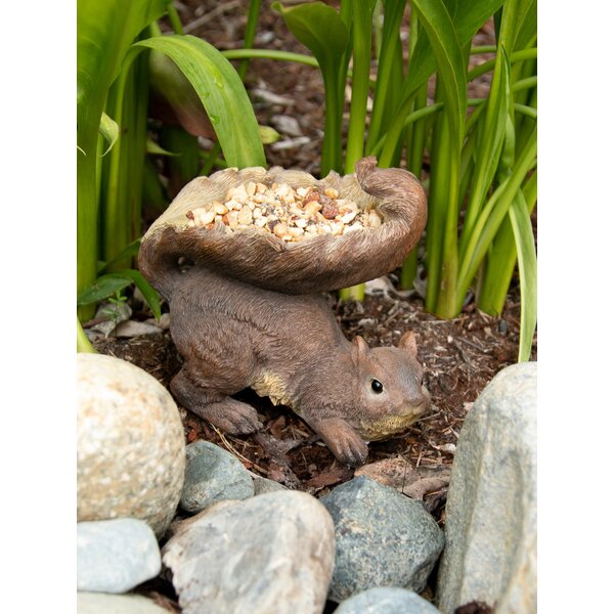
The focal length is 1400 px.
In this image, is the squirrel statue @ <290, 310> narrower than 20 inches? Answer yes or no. Yes.
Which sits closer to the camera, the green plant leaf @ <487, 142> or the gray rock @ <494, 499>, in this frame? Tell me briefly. The nearer one is the gray rock.
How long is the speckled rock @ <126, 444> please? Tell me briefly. Probably 4.9 inches.
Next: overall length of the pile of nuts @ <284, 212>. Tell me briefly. I'd say 5.9 inches.
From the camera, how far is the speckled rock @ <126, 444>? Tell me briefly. It's 36.2 inches away.
